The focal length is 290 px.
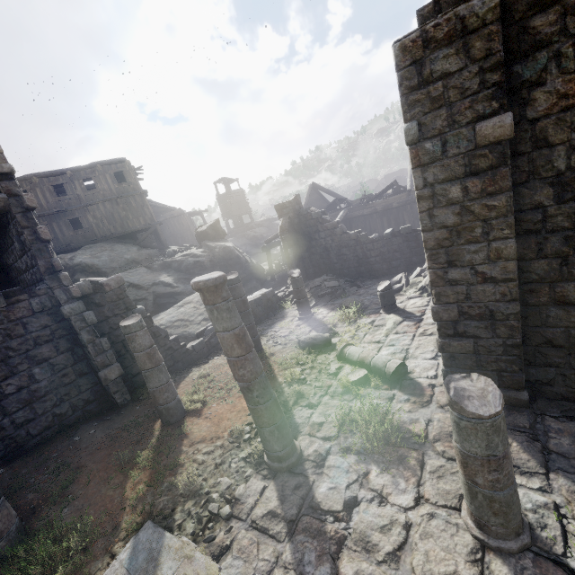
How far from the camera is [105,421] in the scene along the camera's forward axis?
7973mm

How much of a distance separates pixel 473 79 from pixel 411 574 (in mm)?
6520

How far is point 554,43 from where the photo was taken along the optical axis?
12.3ft

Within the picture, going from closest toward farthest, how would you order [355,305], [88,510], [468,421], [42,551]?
[468,421], [42,551], [88,510], [355,305]

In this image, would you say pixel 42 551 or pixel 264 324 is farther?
pixel 264 324

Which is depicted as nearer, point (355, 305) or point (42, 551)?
point (42, 551)

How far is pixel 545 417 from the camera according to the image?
16.6 feet

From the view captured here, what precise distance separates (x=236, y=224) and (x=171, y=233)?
417 inches

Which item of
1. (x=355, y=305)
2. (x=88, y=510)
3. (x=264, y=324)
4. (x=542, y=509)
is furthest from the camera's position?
(x=264, y=324)

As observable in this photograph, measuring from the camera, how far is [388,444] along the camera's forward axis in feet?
17.8

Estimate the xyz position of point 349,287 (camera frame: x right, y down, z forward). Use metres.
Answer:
(3.25, 0.02, 15.20)

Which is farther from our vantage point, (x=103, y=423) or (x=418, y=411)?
(x=103, y=423)

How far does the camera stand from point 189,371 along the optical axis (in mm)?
10461

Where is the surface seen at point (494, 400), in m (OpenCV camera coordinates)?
(2.25, 1.22, 3.12)

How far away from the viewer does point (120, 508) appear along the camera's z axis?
5359 mm

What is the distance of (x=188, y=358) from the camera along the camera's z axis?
11.1 metres

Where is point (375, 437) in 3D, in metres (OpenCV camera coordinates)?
(1.74, 2.95, 5.64)

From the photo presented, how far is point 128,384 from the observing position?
920cm

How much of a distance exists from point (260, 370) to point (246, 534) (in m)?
2.51

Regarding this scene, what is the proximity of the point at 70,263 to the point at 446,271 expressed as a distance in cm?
2431

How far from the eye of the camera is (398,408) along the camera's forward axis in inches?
228

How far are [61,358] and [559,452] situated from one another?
11.0 metres

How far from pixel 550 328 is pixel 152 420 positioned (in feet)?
29.8
